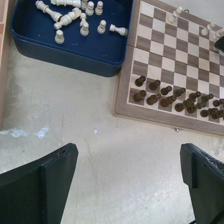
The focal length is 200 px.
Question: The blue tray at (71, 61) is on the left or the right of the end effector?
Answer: left

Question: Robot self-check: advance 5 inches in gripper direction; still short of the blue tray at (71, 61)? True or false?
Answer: true

